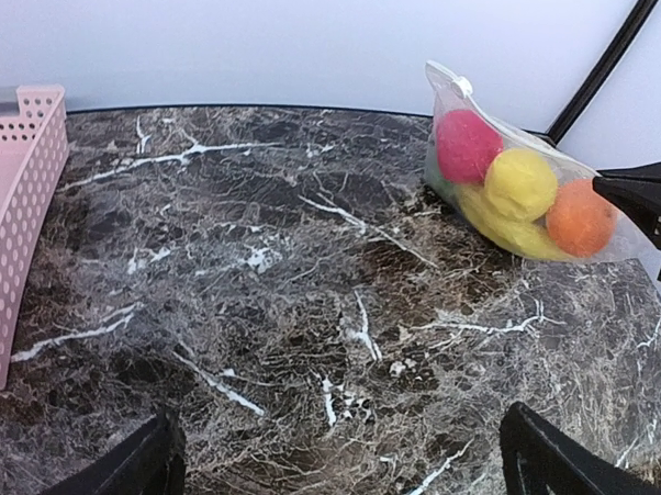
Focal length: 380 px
Prompt: To tow the bag at (526, 195) closer to the centre of the photo, which side of it should the rope be tied to, left or right?
Response: left

Prompt: From the camera's view, to which side is the magenta ball at (468, 144) displaced from the gripper, left or right?
Response: right

Prompt: In a pixel editor, which arrow, left or right, would you hold to drag a marker placed on the orange ball at (582, 220) over to the magenta ball at (468, 144)?
Response: left

Prompt: Does dragging the pink basket at (31, 148) leftward take it away from the middle of the image?
Response: yes

Prompt: A hand reaching in from which edge of the photo is more likely to knock the bag at (526, 195), right or left?
Response: right

Prompt: To tow the orange ball at (582, 220) closer to the centre of the photo, which side of it should the rope be tied to, left or right?
Response: left

